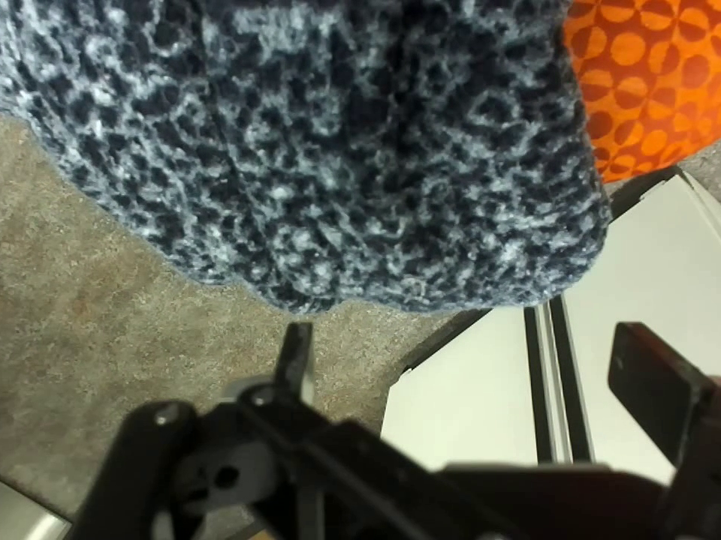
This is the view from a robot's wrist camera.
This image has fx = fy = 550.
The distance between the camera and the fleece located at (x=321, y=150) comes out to 18.1 cm.
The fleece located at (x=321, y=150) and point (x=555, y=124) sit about 7.7 cm from each other.
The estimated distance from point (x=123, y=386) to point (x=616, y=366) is 199.6 cm.
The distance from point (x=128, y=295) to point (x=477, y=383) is 109.4 cm.
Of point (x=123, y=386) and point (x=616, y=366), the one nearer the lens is point (x=616, y=366).
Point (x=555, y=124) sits 18.1 cm from the camera.
